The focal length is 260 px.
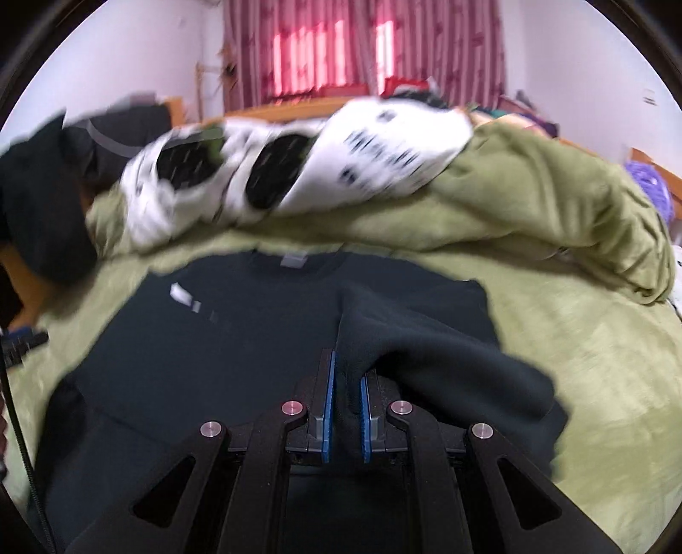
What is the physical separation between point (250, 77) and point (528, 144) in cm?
222.9

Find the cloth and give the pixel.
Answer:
[447, 350]

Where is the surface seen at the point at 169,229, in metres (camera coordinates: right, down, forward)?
(-0.362, -0.126, 0.441)

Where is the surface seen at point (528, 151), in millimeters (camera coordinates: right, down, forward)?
(307, -234, 316)

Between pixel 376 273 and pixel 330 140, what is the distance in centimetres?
21.2

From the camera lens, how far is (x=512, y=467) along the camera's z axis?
4.9cm

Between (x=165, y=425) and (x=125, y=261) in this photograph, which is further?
(x=125, y=261)

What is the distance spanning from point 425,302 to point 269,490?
28.9cm

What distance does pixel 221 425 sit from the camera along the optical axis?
2.61 inches

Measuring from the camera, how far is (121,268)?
1.412ft

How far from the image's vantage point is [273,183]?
0.40 meters

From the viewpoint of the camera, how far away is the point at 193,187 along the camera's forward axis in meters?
0.39

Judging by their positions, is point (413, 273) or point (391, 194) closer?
point (413, 273)

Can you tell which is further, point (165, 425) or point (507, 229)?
point (507, 229)

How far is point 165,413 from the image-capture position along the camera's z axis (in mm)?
200

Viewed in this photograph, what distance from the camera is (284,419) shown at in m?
0.07

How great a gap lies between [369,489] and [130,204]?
62.9 cm

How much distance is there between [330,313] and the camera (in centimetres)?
31.5
